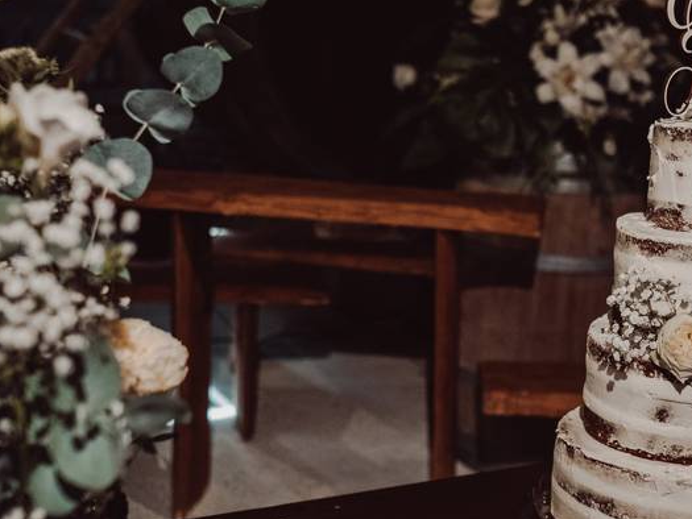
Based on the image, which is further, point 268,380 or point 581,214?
point 268,380

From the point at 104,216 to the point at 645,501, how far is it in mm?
931

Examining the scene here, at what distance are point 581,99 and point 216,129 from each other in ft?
10.7

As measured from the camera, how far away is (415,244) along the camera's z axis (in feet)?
12.9

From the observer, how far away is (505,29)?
3668 mm

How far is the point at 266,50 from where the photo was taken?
5.61 metres

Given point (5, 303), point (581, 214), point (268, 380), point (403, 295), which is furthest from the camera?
point (403, 295)

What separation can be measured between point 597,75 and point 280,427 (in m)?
1.70

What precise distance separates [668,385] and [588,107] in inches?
78.8

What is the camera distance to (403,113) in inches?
149

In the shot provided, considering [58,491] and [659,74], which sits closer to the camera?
[58,491]

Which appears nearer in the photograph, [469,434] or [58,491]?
[58,491]

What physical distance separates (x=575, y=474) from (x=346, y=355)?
3297 mm

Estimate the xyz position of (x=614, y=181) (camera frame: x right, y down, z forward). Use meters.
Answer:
(0.87, -0.25, 3.44)

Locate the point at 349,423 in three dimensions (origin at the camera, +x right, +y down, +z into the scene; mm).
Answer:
(15, 622, 4025)

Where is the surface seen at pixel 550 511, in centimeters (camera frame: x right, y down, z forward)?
(33, 40, 169)

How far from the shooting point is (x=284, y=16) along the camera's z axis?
5756 millimetres

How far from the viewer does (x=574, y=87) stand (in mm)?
3376

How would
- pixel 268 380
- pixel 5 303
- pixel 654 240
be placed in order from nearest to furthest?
pixel 5 303
pixel 654 240
pixel 268 380

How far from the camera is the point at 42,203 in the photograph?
938 millimetres

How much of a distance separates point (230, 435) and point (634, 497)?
2504 mm

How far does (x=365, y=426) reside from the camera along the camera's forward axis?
399 centimetres

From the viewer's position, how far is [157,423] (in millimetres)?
1011
